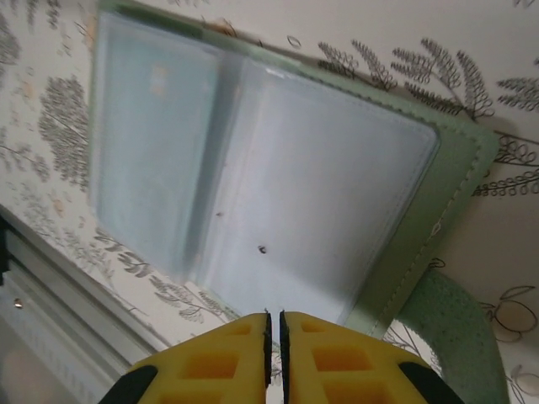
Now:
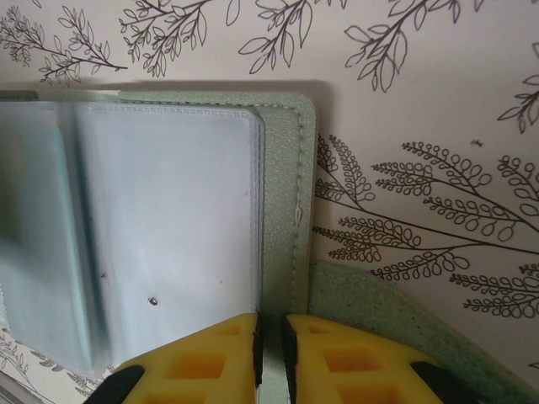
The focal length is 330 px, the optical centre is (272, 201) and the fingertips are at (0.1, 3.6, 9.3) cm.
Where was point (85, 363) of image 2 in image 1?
[174, 268]
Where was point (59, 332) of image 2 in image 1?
[154, 236]
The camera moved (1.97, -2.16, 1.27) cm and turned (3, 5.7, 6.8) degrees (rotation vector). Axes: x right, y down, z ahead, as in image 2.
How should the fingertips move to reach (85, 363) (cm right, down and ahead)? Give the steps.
In image 1: (174, 268)
Lens distortion: small
Corrected for the turn = (174, 268) rotated by (-3, -5.7, -6.8) degrees = (146, 303)
Parallax in x = 146 - 85 = 61 px
Pixels from centre = 146 - 272 = -126 px
Depth = (focal length * move right - pixels from centre * move ahead) / parallax = (330 * 1.97 - (-126) * 1.27) / 61 = (650.1 - (-160.02)) / 61 = 810.12 / 61 = 13.3 cm
Right of the camera = (x - centre x) * depth / focal length = (85 - 272) * 13.3 / 330 = -7.5 cm
Down from the camera = (y - centre y) * depth / focal length = (363 - 201) * 13.3 / 330 = 6.5 cm
Offset = (right, down, depth) - fingertips = (-7.5, 6.5, 13.3) - (0.1, 3.6, 9.3) = (-7.6, 2.9, 4.0) cm
Between the fingers? no
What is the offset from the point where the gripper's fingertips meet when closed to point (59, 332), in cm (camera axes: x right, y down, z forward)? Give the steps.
In image 1: (154, 236)
Lens distortion: small
Corrected for the turn = (154, 236) rotated by (-3, -5.7, -6.8) degrees = (121, 272)
Parallax in x = 121 - 59 = 62 px
Pixels from centre = 121 - 272 = -151 px
Depth = (focal length * move right - pixels from centre * move ahead) / parallax = (330 * 1.97 - (-151) * 1.27) / 62 = (650.1 - (-191.77)) / 62 = 841.87 / 62 = 13.6 cm
Right of the camera: about -8.9 cm
Down from the camera: about 5.5 cm
Offset = (right, down, depth) - fingertips = (-8.9, 5.5, 13.6) - (0.1, 3.6, 9.3) = (-9.0, 1.9, 4.3) cm
Between the fingers? no
